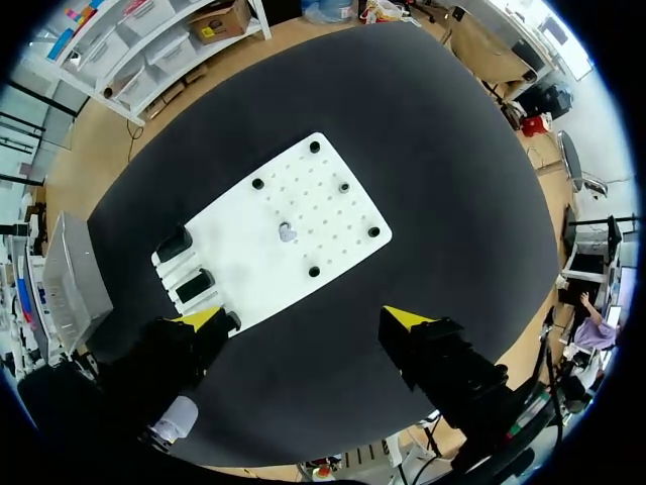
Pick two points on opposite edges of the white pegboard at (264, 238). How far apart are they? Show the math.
Physical span ~ 15.8 cm
Opposite edges: (231, 189), (303, 298)
Span in the image = sqrt((303 - 231)**2 + (298 - 189)**2) = 131 px
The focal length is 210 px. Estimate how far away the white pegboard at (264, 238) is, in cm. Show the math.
Distance = focal length * physical span / span in the image = 210 * 15.8 / 131 = 25.3 cm
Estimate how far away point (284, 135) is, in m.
0.252
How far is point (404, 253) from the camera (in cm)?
24.2
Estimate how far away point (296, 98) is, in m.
0.252
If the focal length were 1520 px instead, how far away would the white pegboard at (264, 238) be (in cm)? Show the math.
Distance = focal length * physical span / span in the image = 1520 * 15.8 / 131 = 183.3 cm
